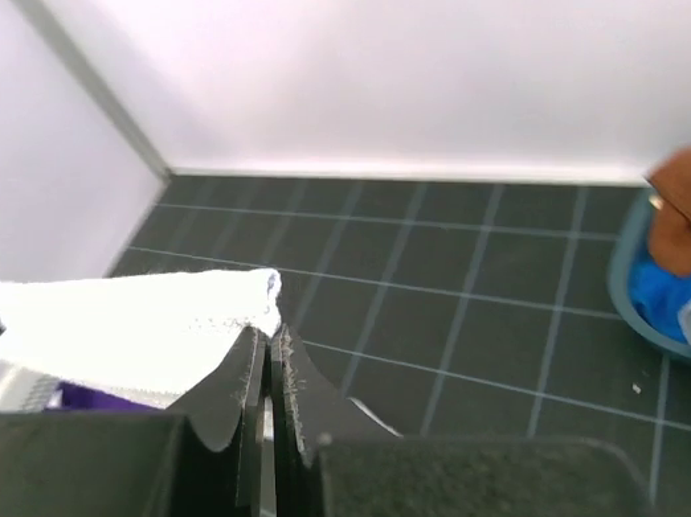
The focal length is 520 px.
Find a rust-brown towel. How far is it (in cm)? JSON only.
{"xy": [675, 229], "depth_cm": 51.4}
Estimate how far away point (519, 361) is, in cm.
57.4
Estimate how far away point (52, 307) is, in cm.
23.3
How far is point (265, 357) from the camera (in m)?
0.112
